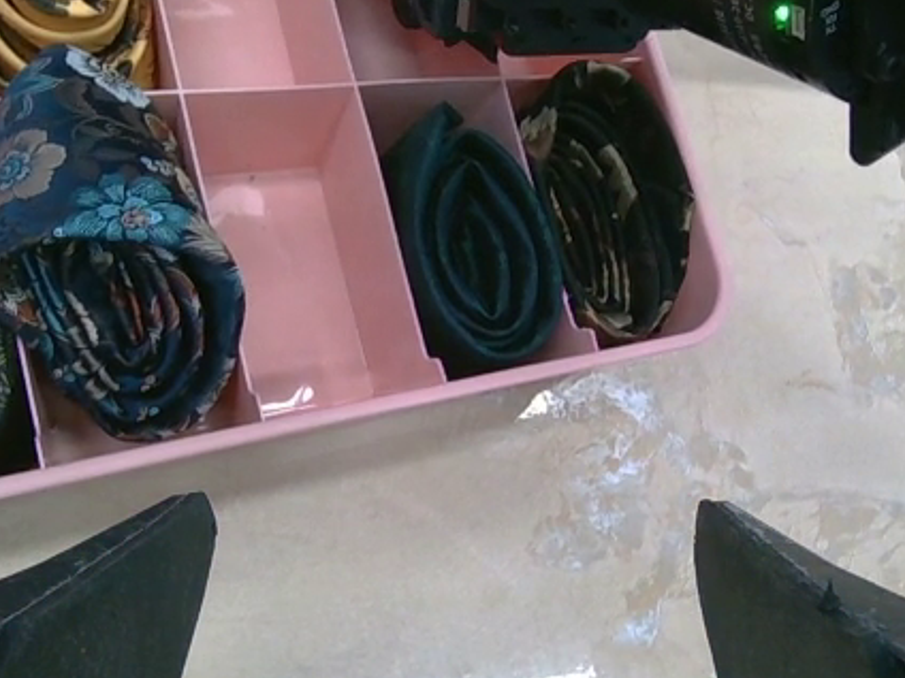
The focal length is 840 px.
Depth-wise, along the approach, the pink tray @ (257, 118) lies in front of the fingers by eighteen centimetres.
To reach the pink tray, the hand has to go left.
